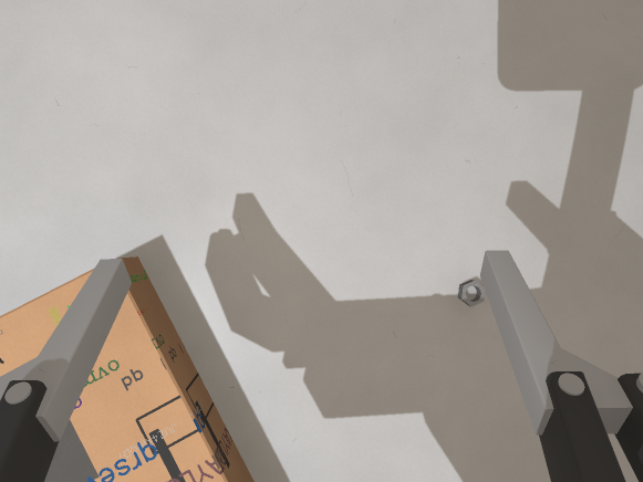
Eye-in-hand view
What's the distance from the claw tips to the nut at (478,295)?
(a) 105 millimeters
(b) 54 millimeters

(a) 105 millimeters

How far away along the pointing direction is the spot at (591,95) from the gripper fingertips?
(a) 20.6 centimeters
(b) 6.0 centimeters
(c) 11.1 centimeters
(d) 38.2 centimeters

(c) 11.1 centimeters

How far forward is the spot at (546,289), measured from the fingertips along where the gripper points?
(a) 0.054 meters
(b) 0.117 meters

(a) 0.054 meters

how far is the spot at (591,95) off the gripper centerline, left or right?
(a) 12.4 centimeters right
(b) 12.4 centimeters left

(a) 12.4 centimeters right

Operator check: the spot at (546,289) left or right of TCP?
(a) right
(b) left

(a) right

